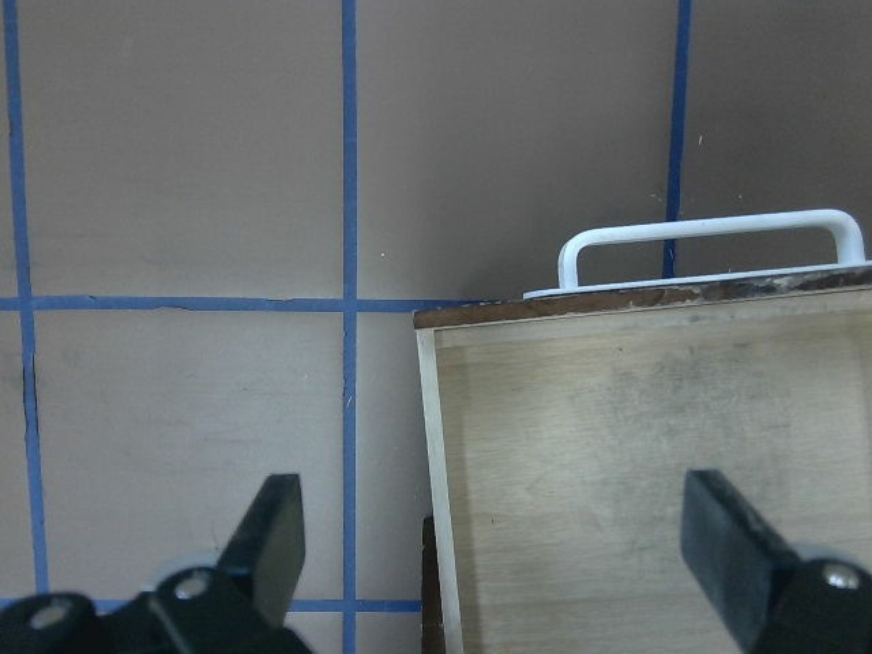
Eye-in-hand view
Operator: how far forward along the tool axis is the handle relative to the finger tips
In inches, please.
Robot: approximately 8.0 inches
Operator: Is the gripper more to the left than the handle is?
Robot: yes
